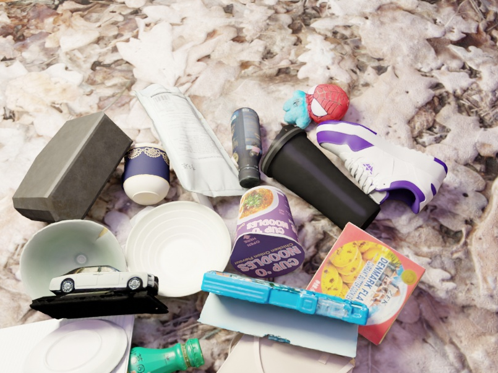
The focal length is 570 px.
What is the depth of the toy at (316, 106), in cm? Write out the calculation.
Edges: (283, 116), (349, 100)
Actual span ≈ 13.2 cm
Span in pixels = sqrt((349 - 283)^2 + (116 - 100)^2) = 68 px
Depth = focal length * actual span / span in pixels = 570 * 13.2 / 68 = 110.6 cm
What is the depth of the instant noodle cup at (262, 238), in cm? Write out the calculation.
Edges: (265, 185), (265, 279)
Actual span ≈ 15.9 cm
Span in pixels = 279 - 185 = 94 px
Depth = focal length * actual span / span in pixels = 570 * 15.9 / 94 = 96.4 cm
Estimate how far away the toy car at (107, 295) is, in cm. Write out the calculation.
Edges: (32, 300), (158, 293)
Actual span ≈ 19.5 cm
Span in pixels = sqrt((158 - 32)^2 + (300 - 293)^2) = 126 px
Depth = focal length * actual span / span in pixels = 570 * 19.5 / 126 = 88.2 cm
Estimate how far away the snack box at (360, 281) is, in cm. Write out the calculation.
Edges: (324, 259), (402, 308)
Actual span ≈ 14.8 cm
Span in pixels = sqrt((402 - 324)^2 + (308 - 259)^2) = 92 px
Depth = focal length * actual span / span in pixels = 570 * 14.8 / 92 = 91.7 cm
